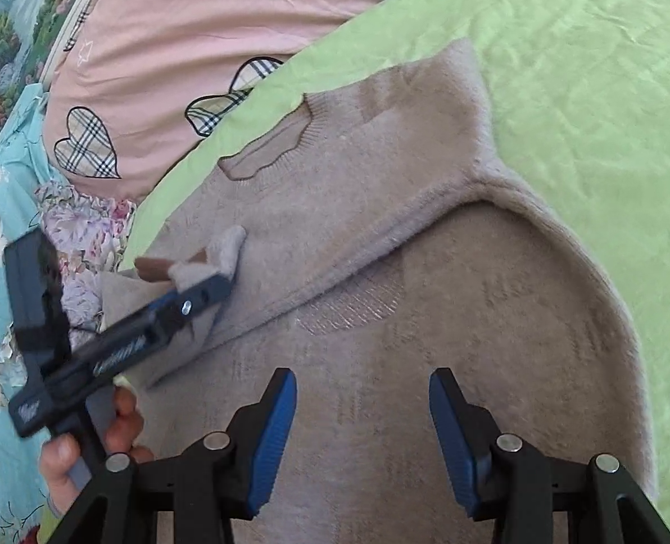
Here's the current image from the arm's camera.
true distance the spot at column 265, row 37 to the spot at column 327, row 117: 8.8 inches
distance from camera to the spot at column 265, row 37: 16.2 inches
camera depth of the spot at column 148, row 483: 2.5 inches
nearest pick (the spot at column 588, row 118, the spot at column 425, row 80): the spot at column 588, row 118
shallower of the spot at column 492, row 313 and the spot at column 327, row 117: the spot at column 492, row 313
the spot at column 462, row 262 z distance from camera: 6.4 inches
